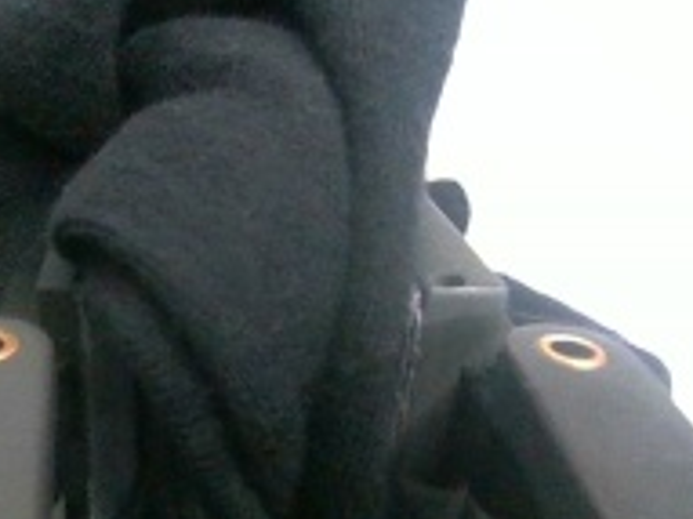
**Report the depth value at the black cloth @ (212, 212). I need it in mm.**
82mm

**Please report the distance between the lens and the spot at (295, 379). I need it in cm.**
8.1cm

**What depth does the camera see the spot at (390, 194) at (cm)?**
9.3cm

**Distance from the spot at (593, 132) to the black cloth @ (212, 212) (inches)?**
9.7in

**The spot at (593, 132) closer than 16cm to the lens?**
No

